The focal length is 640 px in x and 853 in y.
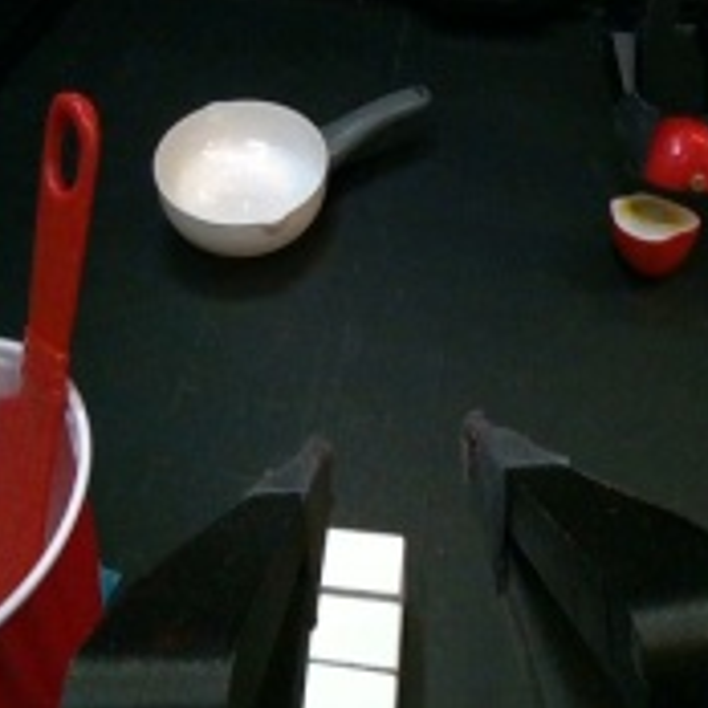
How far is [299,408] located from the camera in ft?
1.23

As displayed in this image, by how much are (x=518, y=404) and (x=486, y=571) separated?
88mm

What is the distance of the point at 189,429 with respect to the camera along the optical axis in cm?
37.3

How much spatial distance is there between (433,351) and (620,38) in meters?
0.17

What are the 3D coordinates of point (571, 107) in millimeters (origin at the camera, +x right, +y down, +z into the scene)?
(186, -158, 535)

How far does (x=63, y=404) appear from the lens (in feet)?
0.73

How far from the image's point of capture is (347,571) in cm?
27.0

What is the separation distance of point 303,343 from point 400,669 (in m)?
0.17

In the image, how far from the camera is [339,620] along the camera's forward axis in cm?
25.9

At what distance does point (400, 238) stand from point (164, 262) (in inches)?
6.54

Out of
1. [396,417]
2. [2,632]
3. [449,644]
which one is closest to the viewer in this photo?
[2,632]

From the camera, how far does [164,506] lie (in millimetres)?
345

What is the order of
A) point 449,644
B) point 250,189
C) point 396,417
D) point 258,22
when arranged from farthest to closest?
point 258,22 → point 250,189 → point 396,417 → point 449,644

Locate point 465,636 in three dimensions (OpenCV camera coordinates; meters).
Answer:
(0.052, 0.098, 0.292)

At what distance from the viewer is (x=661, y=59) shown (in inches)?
12.98

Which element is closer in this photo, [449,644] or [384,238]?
[449,644]

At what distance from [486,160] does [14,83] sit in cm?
43.2

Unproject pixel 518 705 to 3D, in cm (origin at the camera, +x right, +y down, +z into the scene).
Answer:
(7.2, 11.5, 27.3)

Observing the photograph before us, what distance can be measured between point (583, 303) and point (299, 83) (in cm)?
30.1

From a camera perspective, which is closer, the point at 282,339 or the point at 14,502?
the point at 14,502

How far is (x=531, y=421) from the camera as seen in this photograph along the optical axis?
0.36 m

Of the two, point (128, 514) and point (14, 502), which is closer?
point (14, 502)

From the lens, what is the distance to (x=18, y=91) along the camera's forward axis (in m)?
0.59
